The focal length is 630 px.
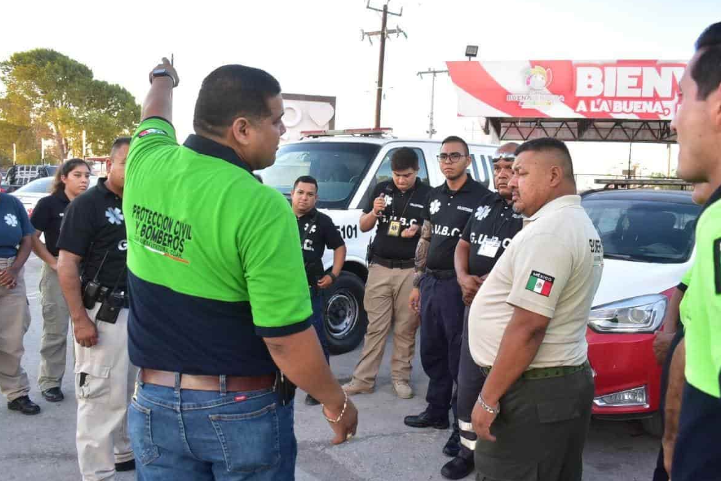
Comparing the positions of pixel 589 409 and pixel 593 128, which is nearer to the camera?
pixel 589 409

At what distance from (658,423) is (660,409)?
2717 mm

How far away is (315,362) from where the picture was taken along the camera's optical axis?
1849 millimetres

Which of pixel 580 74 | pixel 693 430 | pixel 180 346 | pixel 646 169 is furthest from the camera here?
pixel 646 169

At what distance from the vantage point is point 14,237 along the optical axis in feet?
16.1

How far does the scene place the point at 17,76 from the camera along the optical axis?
173ft

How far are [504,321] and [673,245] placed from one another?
10.4 ft

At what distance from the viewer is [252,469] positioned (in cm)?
190

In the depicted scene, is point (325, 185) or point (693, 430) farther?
point (325, 185)

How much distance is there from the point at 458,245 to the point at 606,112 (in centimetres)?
2345

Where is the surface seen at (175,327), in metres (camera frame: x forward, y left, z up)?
(1.89, 0.56, -0.26)

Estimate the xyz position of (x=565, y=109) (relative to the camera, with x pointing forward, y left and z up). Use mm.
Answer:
(25633, -8319, 5305)

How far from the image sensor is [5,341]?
4865mm

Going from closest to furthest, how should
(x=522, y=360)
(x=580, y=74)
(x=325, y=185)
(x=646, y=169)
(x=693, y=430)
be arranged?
(x=693, y=430) → (x=522, y=360) → (x=325, y=185) → (x=580, y=74) → (x=646, y=169)

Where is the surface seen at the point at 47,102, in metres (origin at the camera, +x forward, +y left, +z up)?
(53.71, 27.06, 11.92)

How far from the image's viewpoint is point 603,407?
4.15m

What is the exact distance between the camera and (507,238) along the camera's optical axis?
3990 mm

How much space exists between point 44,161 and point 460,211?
63.0 metres

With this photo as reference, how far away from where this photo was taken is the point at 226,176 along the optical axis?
1.80 metres

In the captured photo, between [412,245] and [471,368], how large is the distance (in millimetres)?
2509

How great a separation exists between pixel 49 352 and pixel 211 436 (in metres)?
3.99

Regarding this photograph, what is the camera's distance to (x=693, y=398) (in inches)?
47.6

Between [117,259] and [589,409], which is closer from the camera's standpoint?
[589,409]
